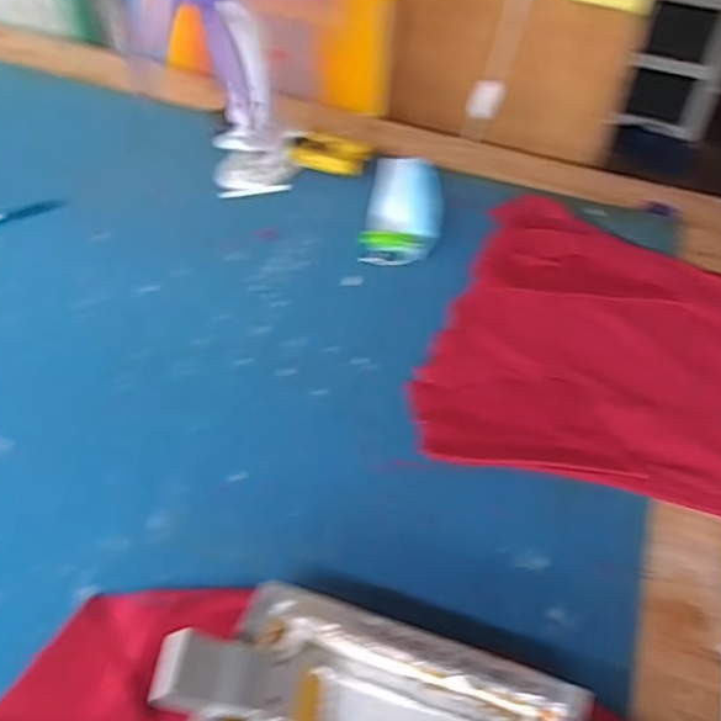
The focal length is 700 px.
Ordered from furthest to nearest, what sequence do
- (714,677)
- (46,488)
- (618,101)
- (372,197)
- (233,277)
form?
(618,101), (372,197), (233,277), (46,488), (714,677)

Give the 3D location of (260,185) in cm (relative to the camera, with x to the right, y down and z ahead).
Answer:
(-14.1, -24.5, 110.5)

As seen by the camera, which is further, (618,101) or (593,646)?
(618,101)

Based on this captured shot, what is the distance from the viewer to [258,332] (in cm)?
89.0

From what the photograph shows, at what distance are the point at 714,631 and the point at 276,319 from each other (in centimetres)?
61.5

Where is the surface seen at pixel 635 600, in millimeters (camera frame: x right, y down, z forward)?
(267, 234, 624)

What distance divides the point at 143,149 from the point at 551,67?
2.204 feet

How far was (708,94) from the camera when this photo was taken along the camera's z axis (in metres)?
2.50

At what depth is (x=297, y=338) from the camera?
88.5cm

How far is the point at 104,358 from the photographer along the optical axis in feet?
2.81

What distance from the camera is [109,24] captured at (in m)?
1.48

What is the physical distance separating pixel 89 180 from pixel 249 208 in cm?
23.3

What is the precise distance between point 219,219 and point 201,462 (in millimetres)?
439

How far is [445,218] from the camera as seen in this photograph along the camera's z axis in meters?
1.05

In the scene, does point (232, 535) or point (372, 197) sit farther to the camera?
point (372, 197)

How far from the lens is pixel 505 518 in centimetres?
69.0

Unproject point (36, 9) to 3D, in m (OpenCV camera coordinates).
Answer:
(-0.626, -0.666, 1.570)

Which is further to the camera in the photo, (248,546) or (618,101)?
(618,101)

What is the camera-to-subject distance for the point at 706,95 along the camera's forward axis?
2.51m

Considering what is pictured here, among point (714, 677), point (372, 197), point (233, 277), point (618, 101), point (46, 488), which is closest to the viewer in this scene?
point (714, 677)

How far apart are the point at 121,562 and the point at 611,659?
46.7 centimetres

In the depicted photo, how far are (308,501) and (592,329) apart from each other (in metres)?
0.43

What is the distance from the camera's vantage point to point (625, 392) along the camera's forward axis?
807 millimetres
